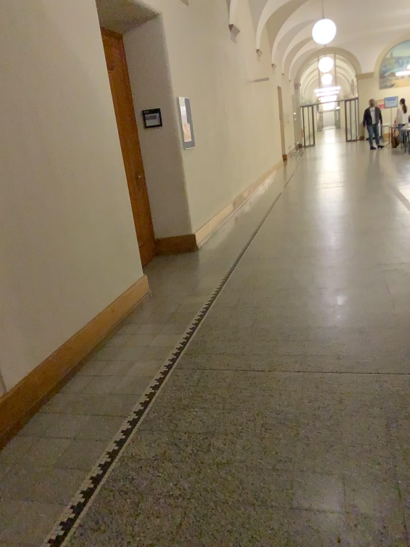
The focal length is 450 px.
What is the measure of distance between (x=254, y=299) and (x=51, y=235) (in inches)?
68.8

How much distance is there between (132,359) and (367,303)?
178 centimetres

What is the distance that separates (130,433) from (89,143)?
2.09 m

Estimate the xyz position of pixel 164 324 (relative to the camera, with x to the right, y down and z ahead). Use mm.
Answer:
(-308, 445, 3516)

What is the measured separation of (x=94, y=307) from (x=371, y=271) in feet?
8.04

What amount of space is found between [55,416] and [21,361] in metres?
0.36

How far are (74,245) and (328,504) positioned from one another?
2194mm

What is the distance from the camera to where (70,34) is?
10.3 feet

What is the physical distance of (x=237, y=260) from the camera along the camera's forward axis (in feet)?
16.3

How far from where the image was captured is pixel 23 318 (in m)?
2.54

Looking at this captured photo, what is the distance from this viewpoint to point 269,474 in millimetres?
1867

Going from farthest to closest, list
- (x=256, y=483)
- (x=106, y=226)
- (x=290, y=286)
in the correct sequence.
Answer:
(x=290, y=286) → (x=106, y=226) → (x=256, y=483)

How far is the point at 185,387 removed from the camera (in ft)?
8.59

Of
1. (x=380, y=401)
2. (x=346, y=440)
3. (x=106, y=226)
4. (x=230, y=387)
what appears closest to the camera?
(x=346, y=440)

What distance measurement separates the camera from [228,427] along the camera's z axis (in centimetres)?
221

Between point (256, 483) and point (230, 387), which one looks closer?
point (256, 483)

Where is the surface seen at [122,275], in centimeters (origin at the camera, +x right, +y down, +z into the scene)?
(-68, 7, 375)

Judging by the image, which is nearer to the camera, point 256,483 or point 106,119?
point 256,483

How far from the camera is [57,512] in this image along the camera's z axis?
1.81 m

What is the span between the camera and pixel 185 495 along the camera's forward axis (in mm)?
1812

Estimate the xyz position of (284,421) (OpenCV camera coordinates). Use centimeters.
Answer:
(39, 75, 220)

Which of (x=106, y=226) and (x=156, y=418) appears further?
(x=106, y=226)

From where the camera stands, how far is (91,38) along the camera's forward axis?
11.1ft
